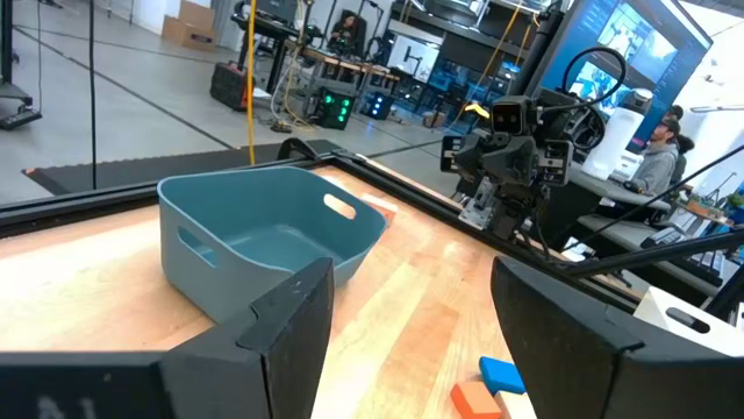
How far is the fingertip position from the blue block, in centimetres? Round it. It measures 28cm.
